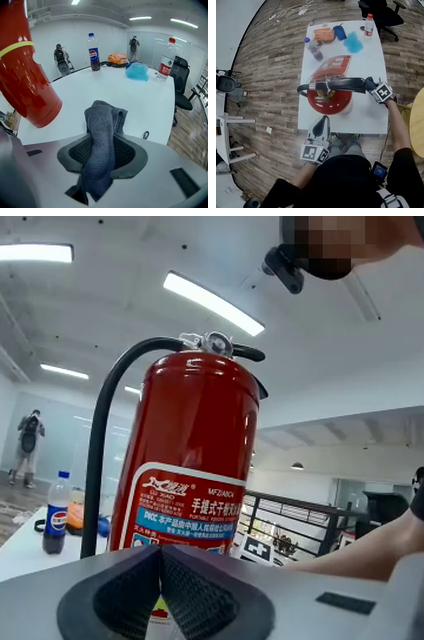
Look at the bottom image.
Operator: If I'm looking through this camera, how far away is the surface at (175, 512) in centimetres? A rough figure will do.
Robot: Approximately 11 centimetres
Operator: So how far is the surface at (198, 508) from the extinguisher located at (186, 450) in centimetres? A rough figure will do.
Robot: Approximately 4 centimetres
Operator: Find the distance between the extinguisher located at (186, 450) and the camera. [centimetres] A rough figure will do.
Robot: Approximately 13 centimetres
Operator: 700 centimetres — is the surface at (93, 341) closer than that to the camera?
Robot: Yes
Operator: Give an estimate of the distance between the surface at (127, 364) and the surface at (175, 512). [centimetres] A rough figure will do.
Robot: Approximately 15 centimetres
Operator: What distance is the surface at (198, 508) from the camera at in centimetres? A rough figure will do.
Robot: Approximately 12 centimetres
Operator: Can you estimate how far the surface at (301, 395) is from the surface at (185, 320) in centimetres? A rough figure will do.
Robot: Approximately 242 centimetres
